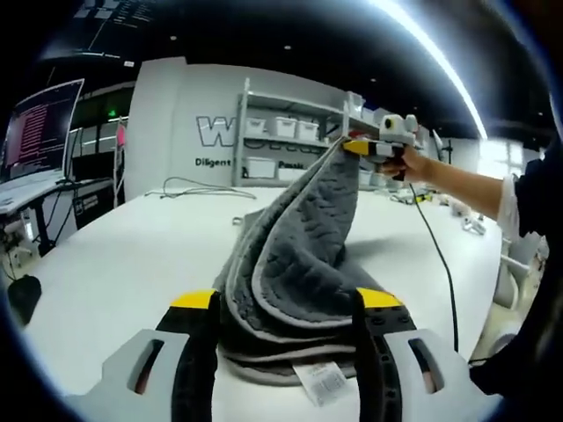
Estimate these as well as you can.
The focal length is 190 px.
The distance from the camera to point (187, 131) comes out to 2362 millimetres.
From where the picture was taken, point (199, 175) is about 2576 millimetres away.
Point (336, 178) lies at roughly 294 millimetres from the camera.
Relative to the camera, point (336, 90) is deeper than point (198, 300) by 2995 millimetres.
The camera depth at point (320, 225) is 241 millimetres.
The camera depth at point (177, 237) is 319 millimetres.
The Euclidean distance from point (336, 178) to point (187, 131) measures 2834 millimetres.
